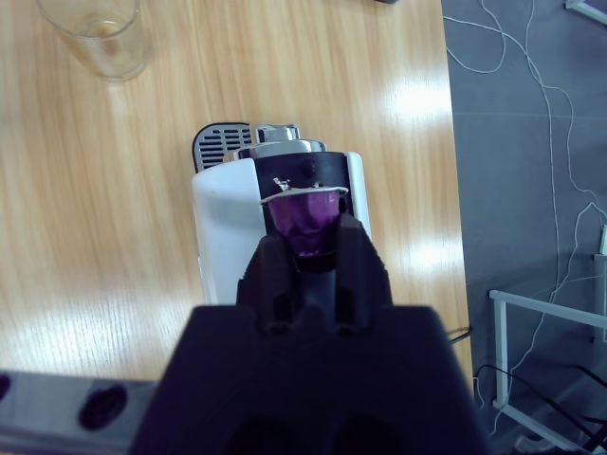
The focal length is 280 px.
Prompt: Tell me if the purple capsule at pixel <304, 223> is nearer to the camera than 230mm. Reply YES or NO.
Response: YES

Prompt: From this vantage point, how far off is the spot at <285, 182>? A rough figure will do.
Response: Roughly 134mm

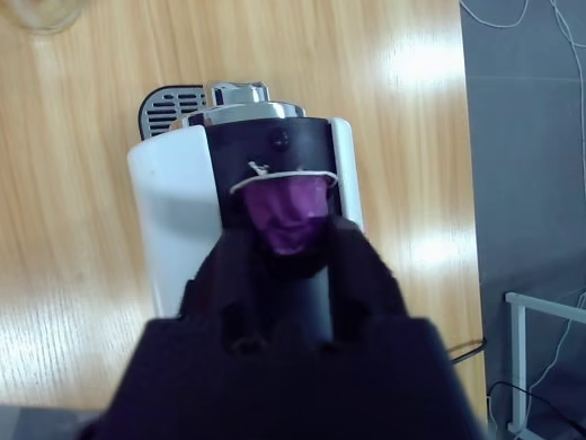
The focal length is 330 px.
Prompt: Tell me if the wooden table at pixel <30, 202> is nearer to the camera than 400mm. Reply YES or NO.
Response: YES

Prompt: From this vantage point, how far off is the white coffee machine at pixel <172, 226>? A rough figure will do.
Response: Roughly 125mm

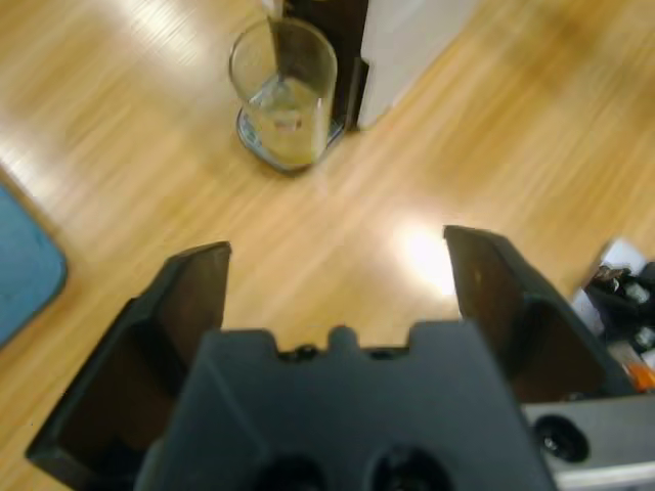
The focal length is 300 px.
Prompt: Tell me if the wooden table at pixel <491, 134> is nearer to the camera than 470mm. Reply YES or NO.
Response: YES

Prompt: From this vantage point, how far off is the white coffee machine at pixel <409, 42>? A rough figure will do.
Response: Roughly 233mm

